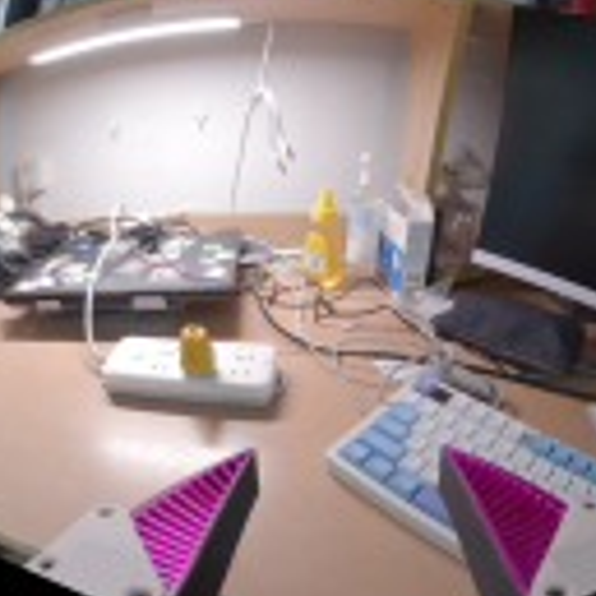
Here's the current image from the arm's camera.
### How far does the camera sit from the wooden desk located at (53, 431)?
approximately 32.3 cm

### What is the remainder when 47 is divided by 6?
The remainder is 5, because 6 times 7 is 42.

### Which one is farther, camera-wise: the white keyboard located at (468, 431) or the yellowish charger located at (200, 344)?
the yellowish charger

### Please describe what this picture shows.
Two gripper fingers with pink ribbed insides reach over a wooden desk holding a keyboard, a white power strip, a yellow bottle, tangled cables and a dark monitor.

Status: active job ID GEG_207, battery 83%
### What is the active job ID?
GEG_207

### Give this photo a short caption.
Cluttered desk seen past gripper fingers

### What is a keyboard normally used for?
Typing on a computer

